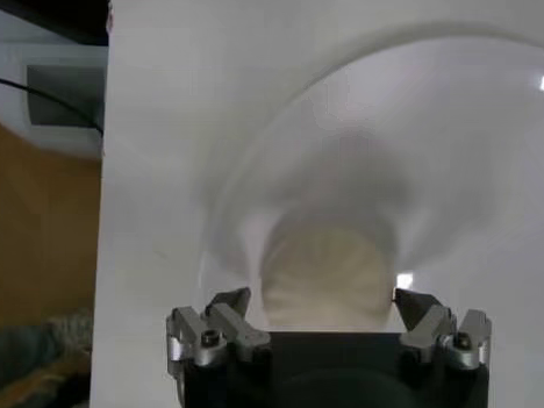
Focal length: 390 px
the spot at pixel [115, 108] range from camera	27.7 centimetres
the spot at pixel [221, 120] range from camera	26.8 centimetres
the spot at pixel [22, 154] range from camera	114.9 centimetres
